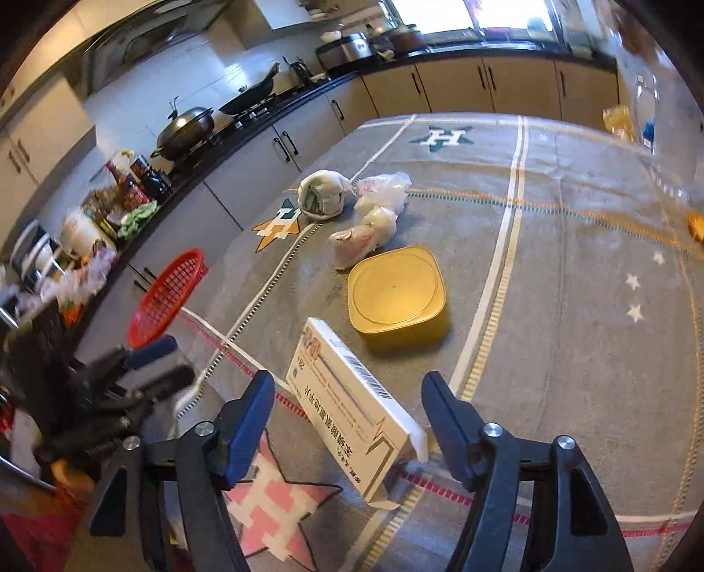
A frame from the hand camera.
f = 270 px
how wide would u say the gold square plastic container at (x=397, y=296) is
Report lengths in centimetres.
6.2 cm
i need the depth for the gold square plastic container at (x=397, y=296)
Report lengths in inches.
6.5 in
